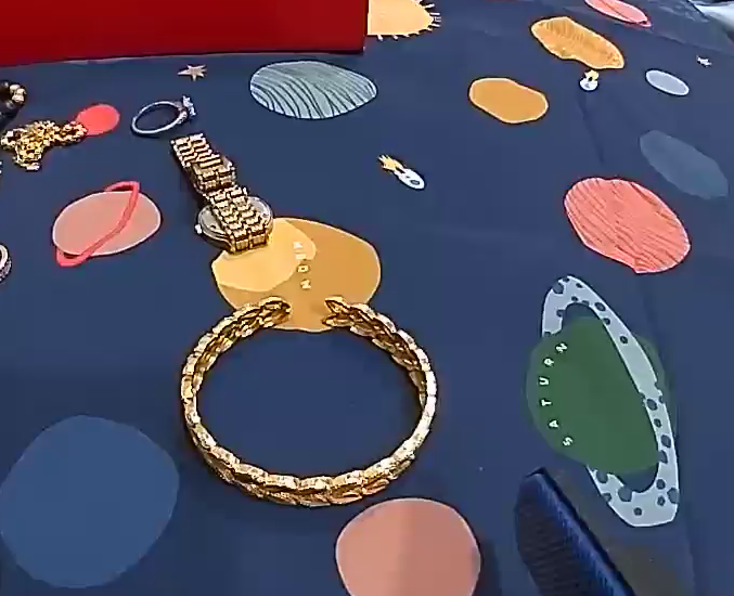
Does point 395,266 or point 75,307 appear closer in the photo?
point 75,307

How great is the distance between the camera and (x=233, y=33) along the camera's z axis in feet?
0.891

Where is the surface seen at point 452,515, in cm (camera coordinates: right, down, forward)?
(2.0, 4.7, 14.1)

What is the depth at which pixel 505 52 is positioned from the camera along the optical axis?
30.4 centimetres

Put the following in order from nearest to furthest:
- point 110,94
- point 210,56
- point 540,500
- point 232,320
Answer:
point 540,500, point 232,320, point 110,94, point 210,56

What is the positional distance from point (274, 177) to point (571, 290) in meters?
0.102

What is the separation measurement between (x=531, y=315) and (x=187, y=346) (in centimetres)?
9.4

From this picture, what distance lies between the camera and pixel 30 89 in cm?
25.6

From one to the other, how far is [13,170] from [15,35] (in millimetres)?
86

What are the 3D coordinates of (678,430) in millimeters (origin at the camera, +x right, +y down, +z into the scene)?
(82, 34, 160)

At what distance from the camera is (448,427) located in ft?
0.514

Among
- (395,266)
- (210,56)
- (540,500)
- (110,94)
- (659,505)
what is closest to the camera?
(540,500)

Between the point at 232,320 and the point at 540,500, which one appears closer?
the point at 540,500

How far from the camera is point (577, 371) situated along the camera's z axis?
17.1cm

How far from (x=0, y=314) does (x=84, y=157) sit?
81 millimetres

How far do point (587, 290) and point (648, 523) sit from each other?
0.073m

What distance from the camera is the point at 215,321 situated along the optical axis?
0.570ft

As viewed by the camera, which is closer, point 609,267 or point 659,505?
point 659,505

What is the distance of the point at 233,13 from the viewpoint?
265 mm

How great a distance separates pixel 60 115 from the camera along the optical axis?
244 millimetres

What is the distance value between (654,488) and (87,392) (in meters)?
0.141

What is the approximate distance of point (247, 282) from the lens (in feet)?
0.606

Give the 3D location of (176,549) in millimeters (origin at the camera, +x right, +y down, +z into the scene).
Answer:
(-38, 53, 129)
